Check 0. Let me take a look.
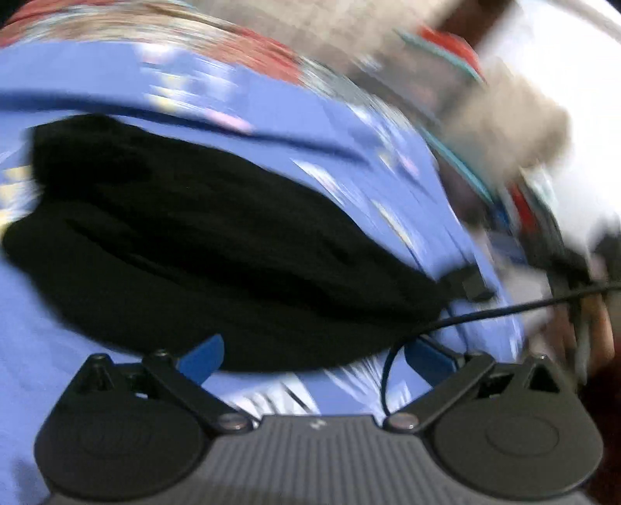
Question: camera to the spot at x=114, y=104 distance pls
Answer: 0.294 m.

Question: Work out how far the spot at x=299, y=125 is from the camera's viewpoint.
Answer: 0.533 m.

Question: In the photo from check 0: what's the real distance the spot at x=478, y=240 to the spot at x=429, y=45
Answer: 0.920 m.

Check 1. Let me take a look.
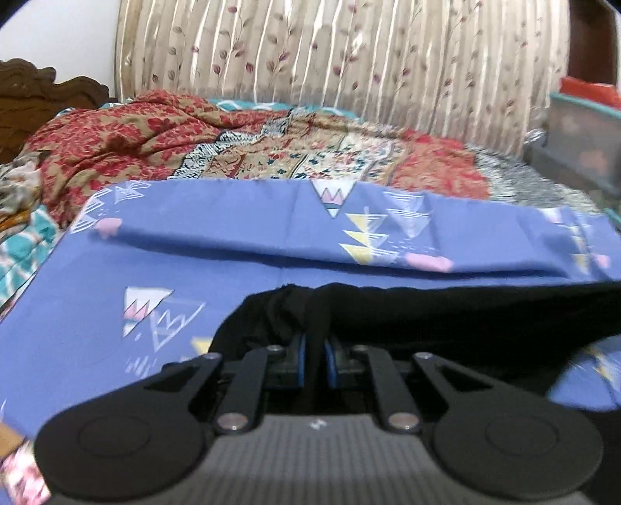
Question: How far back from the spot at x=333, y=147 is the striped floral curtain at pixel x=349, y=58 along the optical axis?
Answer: 0.277 m.

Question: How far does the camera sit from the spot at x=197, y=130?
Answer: 0.637 m.

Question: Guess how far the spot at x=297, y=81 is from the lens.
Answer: 0.980 m.

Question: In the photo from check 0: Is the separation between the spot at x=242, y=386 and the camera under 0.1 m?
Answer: No.

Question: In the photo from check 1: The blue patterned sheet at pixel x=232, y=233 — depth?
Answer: 0.453 m.

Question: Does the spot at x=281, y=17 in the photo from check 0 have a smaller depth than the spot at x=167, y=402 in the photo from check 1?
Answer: No.

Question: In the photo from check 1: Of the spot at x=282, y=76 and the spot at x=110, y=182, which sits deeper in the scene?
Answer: The spot at x=282, y=76.

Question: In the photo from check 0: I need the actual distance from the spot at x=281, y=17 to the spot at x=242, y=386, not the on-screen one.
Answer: 1.364 m.

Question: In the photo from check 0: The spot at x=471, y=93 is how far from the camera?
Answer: 0.843 m.

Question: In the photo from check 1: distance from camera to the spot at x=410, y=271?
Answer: 0.461 m.

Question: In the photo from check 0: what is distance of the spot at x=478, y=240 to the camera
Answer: 0.878 m.

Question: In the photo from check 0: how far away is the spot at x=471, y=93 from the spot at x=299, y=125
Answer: 0.783 m.

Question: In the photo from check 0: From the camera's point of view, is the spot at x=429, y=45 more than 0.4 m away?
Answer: Yes.

